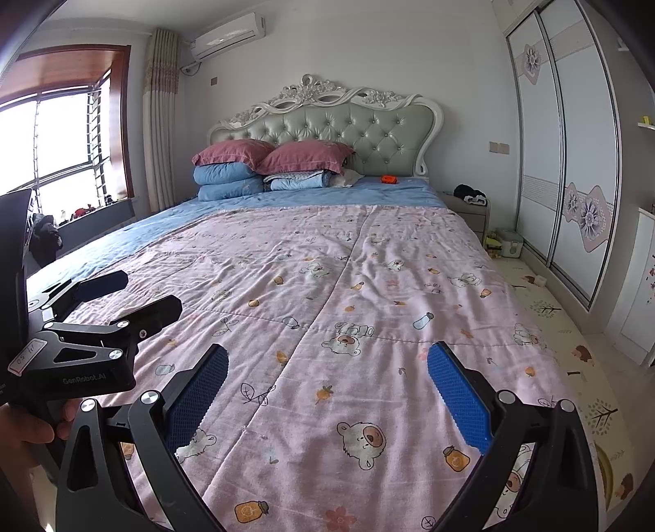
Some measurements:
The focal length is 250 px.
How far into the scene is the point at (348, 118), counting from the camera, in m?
Estimated at 1.69 m.
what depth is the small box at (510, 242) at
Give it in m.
That's 1.58 m.
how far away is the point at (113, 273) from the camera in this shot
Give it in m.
I'd say 0.17 m.
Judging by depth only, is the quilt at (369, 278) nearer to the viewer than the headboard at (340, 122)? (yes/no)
yes
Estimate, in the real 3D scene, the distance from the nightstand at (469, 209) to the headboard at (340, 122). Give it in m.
Close to 1.17 m.
